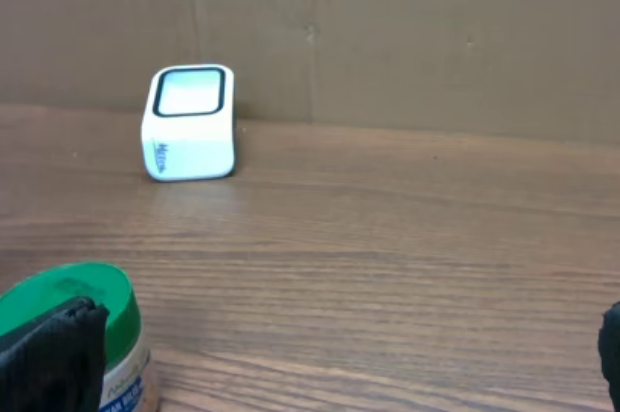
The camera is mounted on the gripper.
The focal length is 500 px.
Is the fingertip distance to the scanner near [191, 121] shorter than 20cm?
A) No
B) Yes
A) No

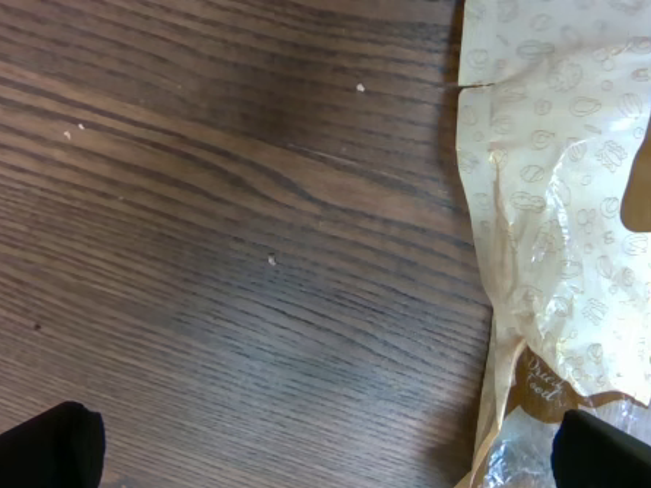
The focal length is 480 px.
Is the fingertip distance to the bag near [613, 219] shorter than 20cm?
A) Yes
B) No
A) Yes

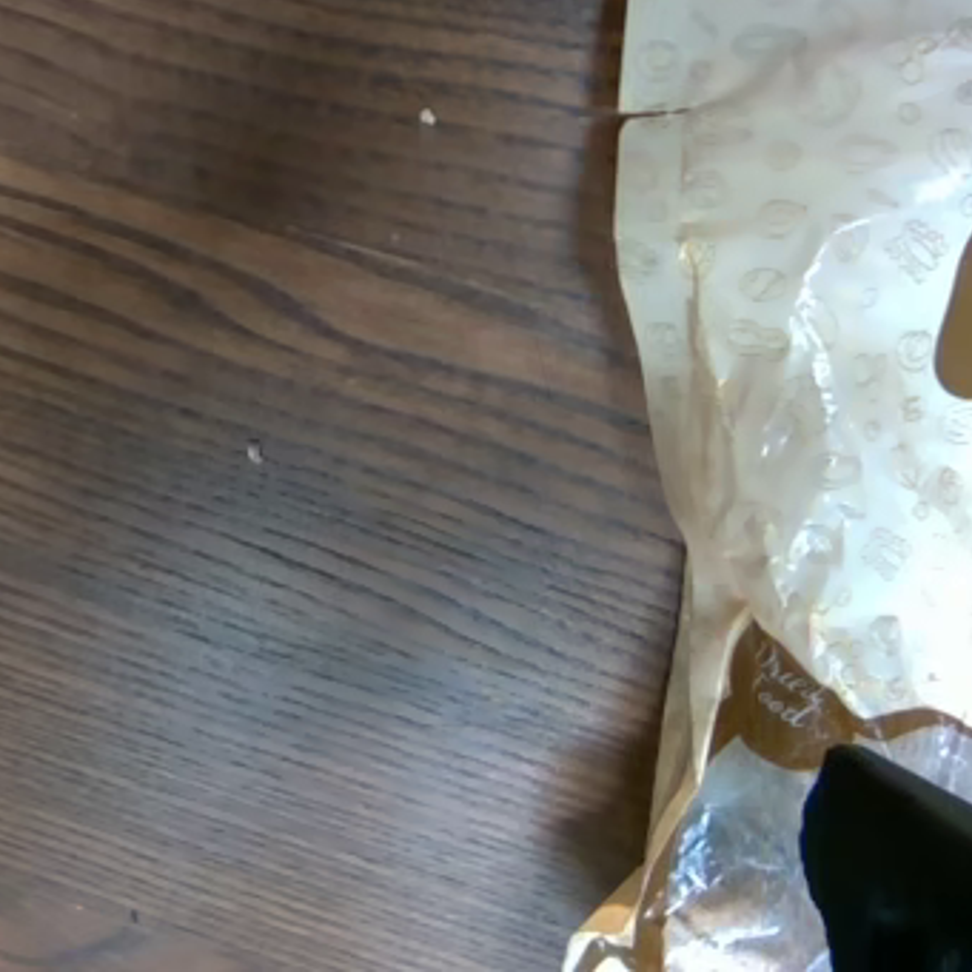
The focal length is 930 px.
Is the fingertip distance to the snack bag near [839, 346] shorter than 6cm?
A) No
B) Yes
A) No

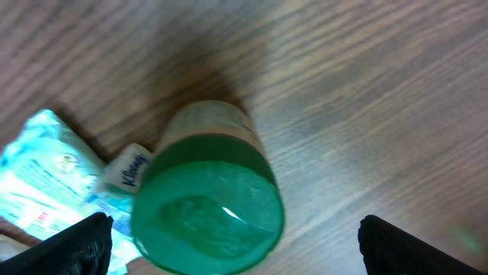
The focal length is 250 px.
Is the fingertip distance to the tissue pack near [46, 183] shorter than 6cm?
A) No
B) Yes
A) No

